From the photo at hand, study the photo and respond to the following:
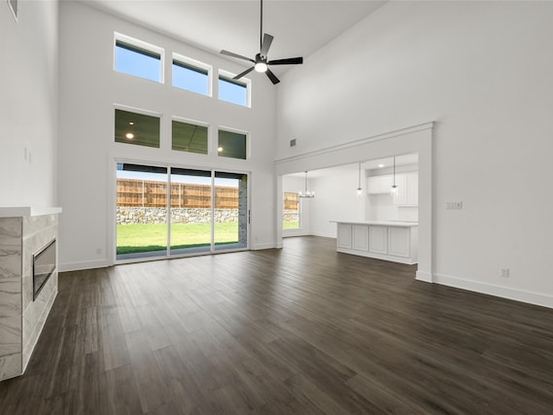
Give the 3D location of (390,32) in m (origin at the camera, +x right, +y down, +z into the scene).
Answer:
(2.30, -3.56, 5.17)

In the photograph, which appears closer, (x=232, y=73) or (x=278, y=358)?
(x=278, y=358)

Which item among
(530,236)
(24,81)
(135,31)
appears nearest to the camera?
(24,81)

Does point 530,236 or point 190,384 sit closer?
point 190,384

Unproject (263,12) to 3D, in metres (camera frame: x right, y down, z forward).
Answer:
(-0.29, -4.21, 5.33)

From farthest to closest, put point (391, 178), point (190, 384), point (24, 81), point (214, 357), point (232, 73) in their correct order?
point (391, 178), point (232, 73), point (24, 81), point (214, 357), point (190, 384)

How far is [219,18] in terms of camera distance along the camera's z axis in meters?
5.49

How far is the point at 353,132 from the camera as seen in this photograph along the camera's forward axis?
5740 millimetres

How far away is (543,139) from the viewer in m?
3.41

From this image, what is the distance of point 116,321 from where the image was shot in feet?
8.61

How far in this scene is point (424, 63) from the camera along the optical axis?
461cm

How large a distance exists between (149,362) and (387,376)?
181cm

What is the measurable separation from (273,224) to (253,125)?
316 cm

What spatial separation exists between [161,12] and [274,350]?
6759 mm

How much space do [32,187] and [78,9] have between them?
4543 millimetres

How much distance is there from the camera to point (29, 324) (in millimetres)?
1925

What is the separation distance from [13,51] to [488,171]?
5.82m

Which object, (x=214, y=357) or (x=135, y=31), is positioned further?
(x=135, y=31)

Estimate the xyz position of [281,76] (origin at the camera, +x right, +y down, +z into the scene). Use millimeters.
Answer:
(135, -4198, 7953)

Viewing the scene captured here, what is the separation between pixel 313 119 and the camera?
681 cm

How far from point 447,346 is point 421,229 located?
2.60m

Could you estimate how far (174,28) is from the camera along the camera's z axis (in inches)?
228

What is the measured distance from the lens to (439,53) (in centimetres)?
441
